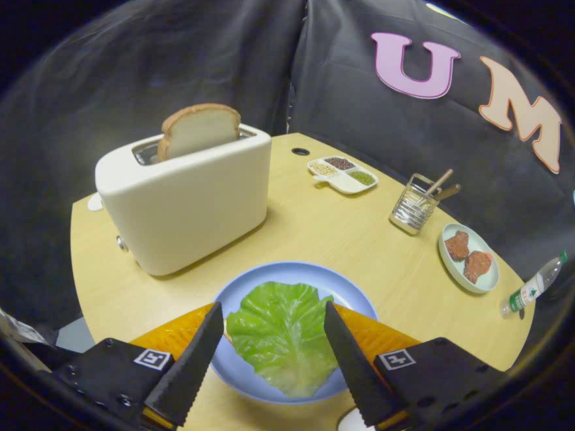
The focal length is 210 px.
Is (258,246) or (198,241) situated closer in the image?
(198,241)

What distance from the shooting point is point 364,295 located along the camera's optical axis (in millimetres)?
241

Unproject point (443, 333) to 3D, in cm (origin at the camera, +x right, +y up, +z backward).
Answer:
(26.1, -21.5, -22.5)

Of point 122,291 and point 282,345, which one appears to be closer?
point 282,345

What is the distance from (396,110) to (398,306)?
2.170ft

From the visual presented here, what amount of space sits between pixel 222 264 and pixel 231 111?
9.07 inches

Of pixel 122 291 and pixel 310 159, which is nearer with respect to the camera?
pixel 122 291

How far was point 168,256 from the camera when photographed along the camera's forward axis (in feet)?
0.756

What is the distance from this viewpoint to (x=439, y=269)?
13.04 inches

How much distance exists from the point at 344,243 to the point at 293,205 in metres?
0.132

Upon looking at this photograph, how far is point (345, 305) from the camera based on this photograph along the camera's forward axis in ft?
0.821

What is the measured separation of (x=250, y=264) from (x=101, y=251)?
26.9 cm

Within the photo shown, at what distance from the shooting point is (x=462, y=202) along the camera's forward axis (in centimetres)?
52.1

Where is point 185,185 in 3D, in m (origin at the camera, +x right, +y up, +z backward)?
(-0.099, 0.035, -0.190)

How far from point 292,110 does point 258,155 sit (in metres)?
0.678

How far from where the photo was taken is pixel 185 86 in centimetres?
48.0

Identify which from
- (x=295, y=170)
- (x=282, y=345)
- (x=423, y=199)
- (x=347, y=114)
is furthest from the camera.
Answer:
(x=347, y=114)

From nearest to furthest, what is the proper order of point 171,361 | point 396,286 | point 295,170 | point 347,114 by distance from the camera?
point 171,361 → point 396,286 → point 295,170 → point 347,114

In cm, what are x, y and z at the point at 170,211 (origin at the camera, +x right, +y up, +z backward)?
(-12.0, 0.6, -19.6)

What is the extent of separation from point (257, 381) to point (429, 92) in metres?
0.831

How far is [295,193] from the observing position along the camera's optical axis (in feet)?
1.477

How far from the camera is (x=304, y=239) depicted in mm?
354

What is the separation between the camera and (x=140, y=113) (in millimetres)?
438
